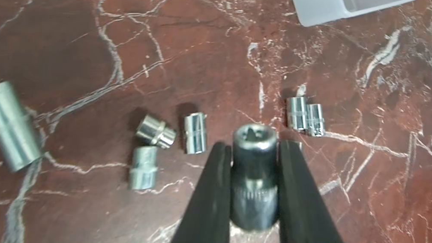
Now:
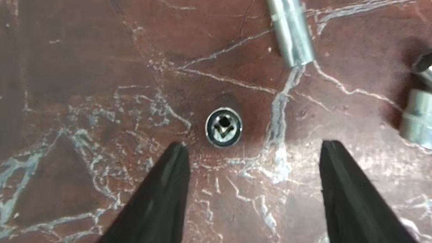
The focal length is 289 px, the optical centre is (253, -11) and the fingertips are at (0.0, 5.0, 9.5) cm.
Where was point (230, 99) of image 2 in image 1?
out of view
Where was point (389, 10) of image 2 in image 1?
[114, 93]
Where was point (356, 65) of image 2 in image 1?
[90, 146]
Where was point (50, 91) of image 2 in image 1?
out of view
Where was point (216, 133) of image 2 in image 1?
out of view
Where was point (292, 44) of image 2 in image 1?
[16, 151]
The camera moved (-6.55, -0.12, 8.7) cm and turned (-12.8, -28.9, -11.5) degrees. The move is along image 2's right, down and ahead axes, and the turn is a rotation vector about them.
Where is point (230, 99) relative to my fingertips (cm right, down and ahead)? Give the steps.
In image 1: out of view, so can't triangulate
Depth: about 14.9 cm
Right of the camera: about -1.2 cm
Down from the camera: about 5.3 cm
From the fingertips = (right, down, depth) - fingertips = (-1.2, 5.3, 14.9) - (0.0, 5.0, 9.5) = (-1.2, 0.3, 5.4) cm
Would closing now pinch that exact spot? no
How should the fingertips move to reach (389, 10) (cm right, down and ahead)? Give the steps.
In image 1: (114, 93)
Lens distortion: small
With the camera's turn undone = (114, 93) rotated by (12.8, 28.9, 11.5) degrees = (262, 5)
Shift in x = 262 - 389 = -127 px
Pixels from centre = 262 - 253 = 9 px
Depth = (focal length * move right - pixels from centre * move ahead) / shift = (289 * (-6.55) - 9 * 8.7) / (-127) = (-1892.95 - 78.3) / (-127) = -1971.25 / (-127) = 15.5 cm
Right of the camera = (x - centre x) * depth / focal length = (389 - 253) * 15.5 / 289 = 7.3 cm
Down from the camera = (y - centre y) * depth / focal length = (10 - (-11)) * 15.5 / 289 = 1.1 cm
From the fingertips = (right, down, depth) - fingertips = (7.3, 1.1, 15.5) - (0.0, 5.0, 9.5) = (7.3, -3.9, 6.0) cm
Would closing now pinch that exact spot? no
